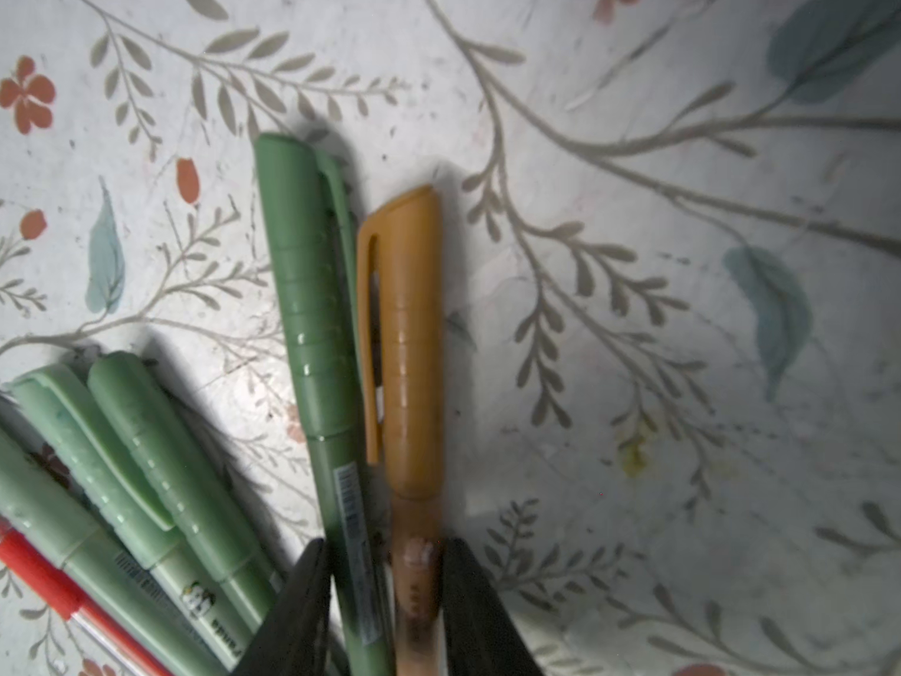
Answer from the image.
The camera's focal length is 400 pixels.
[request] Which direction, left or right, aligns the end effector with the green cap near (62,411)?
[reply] left
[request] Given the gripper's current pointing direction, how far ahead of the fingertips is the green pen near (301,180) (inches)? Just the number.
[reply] 0.8
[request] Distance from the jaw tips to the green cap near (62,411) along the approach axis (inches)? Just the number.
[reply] 0.6
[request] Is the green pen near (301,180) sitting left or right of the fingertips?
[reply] left
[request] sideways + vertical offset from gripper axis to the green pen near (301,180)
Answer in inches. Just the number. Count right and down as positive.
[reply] [-0.7, -3.1]
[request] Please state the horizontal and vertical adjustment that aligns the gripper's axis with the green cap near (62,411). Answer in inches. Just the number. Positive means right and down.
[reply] [-3.2, -1.1]
